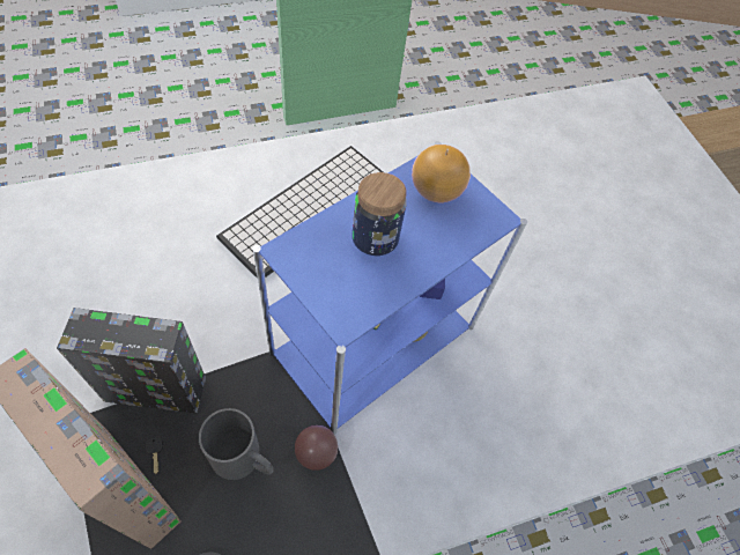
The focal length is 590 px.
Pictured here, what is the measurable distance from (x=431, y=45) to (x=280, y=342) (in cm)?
199.4

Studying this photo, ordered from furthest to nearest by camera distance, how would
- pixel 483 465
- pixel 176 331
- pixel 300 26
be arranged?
pixel 300 26, pixel 483 465, pixel 176 331

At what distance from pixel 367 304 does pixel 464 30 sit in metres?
2.324

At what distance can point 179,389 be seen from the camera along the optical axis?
86.5cm

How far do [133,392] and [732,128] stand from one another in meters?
1.633

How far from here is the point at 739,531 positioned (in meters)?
1.631

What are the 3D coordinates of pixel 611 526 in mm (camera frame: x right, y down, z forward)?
(657, 679, 1610)

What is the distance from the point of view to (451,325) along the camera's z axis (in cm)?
107.4

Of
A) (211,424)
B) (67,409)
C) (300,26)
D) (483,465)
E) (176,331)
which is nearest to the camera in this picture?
(67,409)

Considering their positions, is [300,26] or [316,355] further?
[300,26]

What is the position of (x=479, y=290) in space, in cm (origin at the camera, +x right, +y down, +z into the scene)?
(17.2, 2.1, 92.9)

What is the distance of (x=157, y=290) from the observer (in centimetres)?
106.9

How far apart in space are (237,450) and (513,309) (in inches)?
21.78

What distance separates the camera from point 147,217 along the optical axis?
1.150 meters

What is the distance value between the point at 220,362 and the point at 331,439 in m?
0.248

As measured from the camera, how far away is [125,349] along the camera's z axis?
2.575 feet

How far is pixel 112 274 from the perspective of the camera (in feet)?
3.540

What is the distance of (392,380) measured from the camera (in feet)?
3.310

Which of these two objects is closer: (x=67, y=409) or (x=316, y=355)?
(x=67, y=409)

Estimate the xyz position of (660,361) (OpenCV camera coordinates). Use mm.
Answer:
(530, 153, 1076)

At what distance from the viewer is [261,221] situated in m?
1.150

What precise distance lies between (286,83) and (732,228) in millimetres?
1495

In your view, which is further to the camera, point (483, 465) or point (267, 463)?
point (483, 465)
